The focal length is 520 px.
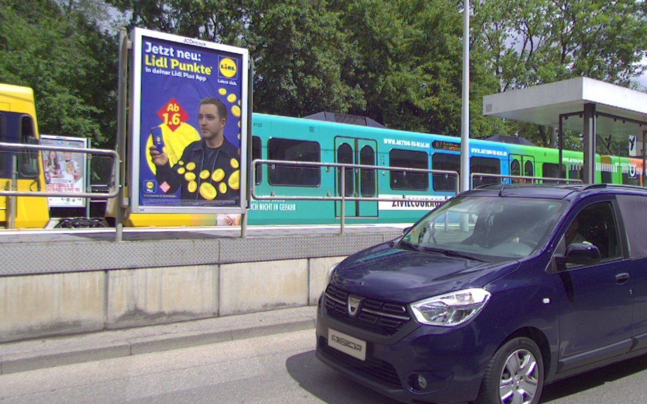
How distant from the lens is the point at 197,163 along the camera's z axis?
5.78 meters

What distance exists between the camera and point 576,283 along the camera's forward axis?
4014 millimetres

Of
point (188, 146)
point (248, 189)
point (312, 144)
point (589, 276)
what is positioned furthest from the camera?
point (312, 144)

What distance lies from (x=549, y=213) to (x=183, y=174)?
4.28 metres

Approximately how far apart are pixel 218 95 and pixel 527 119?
918cm

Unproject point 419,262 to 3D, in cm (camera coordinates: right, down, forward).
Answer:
(82, 50, 445)

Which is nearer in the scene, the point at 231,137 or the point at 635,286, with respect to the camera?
the point at 635,286

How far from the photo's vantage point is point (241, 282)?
19.6 feet

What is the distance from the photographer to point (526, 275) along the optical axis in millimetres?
3827

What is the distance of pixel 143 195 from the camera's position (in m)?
5.45

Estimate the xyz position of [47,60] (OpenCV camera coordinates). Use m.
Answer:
(-8.27, -4.08, 15.49)

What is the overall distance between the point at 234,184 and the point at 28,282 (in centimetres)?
230

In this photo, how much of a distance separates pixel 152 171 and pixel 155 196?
0.26 m

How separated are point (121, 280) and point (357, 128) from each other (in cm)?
969

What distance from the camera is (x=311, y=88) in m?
17.7

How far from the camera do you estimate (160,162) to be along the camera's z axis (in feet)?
18.3

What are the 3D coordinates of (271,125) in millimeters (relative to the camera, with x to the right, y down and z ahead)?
(-1270, -1782, 12548)

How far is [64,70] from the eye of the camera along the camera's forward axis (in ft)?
52.3

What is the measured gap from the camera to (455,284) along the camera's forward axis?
3.94 m

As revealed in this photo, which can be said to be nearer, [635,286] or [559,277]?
[559,277]

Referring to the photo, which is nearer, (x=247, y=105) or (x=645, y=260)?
(x=645, y=260)

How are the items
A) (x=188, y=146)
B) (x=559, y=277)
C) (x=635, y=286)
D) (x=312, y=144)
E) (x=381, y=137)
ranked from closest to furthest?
(x=559, y=277) < (x=635, y=286) < (x=188, y=146) < (x=381, y=137) < (x=312, y=144)

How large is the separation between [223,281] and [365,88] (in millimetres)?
17143
